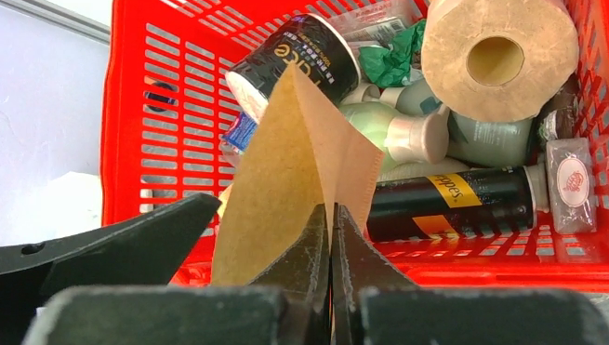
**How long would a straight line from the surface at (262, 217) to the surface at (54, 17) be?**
Roughly 89.4 centimeters in a straight line.

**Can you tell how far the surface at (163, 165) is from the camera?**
It's 48.3 centimeters away.

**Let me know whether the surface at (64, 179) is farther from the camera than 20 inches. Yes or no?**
Yes.

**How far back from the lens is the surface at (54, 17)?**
The camera is 82.6 centimeters from the surface at (54, 17).

